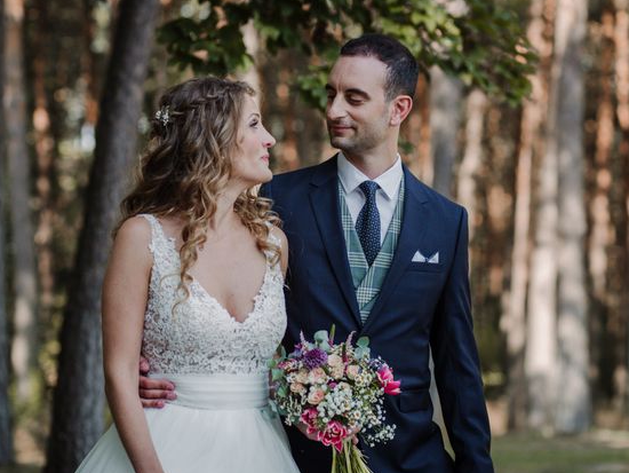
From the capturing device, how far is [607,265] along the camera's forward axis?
124 ft

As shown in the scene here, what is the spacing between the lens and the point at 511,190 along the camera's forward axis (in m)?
29.8

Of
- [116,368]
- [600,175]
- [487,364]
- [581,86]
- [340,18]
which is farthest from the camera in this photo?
[487,364]

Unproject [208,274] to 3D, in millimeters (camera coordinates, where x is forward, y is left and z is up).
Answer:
(3677, 353, -126)

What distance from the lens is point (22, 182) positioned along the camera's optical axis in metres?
18.5

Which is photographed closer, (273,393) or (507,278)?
(273,393)

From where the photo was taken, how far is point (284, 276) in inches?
154

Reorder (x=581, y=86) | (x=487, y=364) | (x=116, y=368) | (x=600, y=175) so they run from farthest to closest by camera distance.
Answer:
1. (x=487, y=364)
2. (x=600, y=175)
3. (x=581, y=86)
4. (x=116, y=368)

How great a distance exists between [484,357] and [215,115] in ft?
92.1

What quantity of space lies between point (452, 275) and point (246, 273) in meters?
0.77

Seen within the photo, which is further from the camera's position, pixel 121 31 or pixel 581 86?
pixel 581 86

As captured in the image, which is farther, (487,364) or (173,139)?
(487,364)

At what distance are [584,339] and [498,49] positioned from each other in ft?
42.0

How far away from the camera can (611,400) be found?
34.3 meters

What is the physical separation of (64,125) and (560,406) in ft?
49.6

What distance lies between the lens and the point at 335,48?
666 centimetres

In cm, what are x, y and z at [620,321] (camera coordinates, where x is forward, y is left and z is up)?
(3088, -861, -238)

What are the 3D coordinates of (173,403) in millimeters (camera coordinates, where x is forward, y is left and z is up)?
(3666, 470, -556)

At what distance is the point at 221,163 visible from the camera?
12.2 ft

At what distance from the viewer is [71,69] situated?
89.0ft

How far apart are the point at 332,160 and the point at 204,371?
3.23 ft

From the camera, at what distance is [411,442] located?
12.8ft

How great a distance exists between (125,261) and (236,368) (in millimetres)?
539
